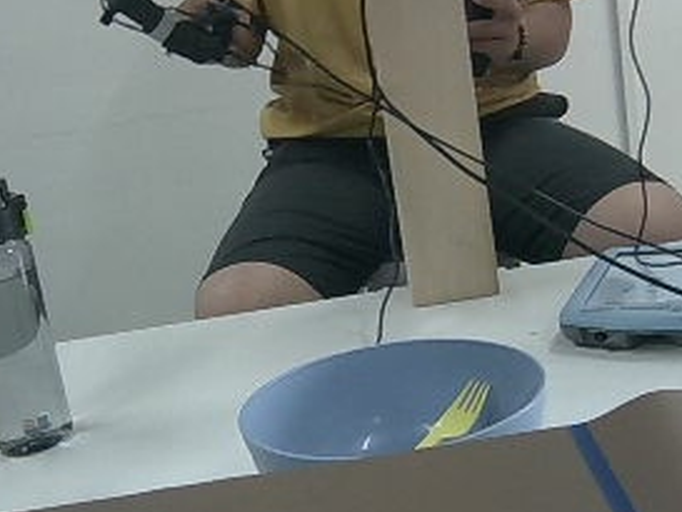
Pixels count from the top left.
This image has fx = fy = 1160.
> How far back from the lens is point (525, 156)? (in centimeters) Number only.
148.5
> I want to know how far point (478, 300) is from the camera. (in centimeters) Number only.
120.2
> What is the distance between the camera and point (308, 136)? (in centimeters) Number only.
163.5
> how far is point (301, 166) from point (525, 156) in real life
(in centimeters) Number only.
30.1
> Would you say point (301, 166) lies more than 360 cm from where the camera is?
no
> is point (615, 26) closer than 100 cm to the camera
no
